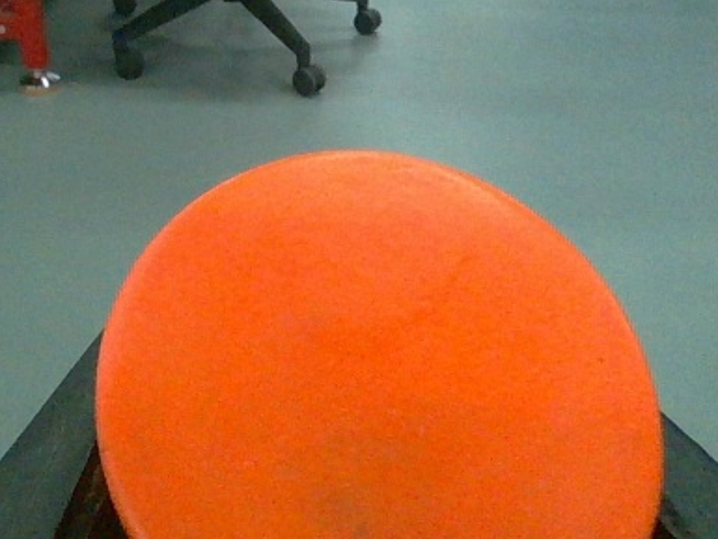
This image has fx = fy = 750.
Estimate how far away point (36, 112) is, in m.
1.392
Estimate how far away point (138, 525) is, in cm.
5.8
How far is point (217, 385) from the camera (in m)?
0.062
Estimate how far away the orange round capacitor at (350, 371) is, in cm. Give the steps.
Physical size ≈ 4.8 cm
Edge pixels: (97, 371), (649, 371)
Apparent size = 649 - 97 = 552 px
Depth = focal length × physical size / apparent size = 750 × 4.8 / 552 = 6.5 cm
